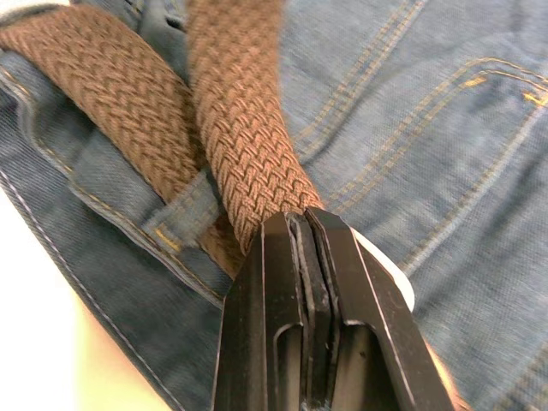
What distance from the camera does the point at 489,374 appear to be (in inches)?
4.56

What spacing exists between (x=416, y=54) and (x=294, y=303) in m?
0.162

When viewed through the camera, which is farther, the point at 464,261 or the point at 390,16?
the point at 390,16

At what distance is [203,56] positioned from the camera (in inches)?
4.07

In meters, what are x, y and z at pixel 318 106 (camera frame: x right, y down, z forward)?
(0.020, -0.044, 0.154)

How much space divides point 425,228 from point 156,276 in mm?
105

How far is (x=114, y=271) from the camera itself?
0.396 feet

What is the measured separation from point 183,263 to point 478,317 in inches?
4.23

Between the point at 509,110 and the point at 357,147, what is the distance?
0.256 feet

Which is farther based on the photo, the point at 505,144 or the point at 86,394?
the point at 505,144

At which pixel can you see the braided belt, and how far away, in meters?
(240, 163), 0.094 meters

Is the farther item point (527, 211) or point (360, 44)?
point (360, 44)

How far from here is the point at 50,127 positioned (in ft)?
0.380

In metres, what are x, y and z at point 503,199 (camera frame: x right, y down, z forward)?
(0.097, -0.001, 0.140)

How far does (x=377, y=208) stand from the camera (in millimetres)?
135

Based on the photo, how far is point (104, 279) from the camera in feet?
0.394

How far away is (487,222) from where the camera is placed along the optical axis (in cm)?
13.6

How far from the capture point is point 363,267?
6.6 cm
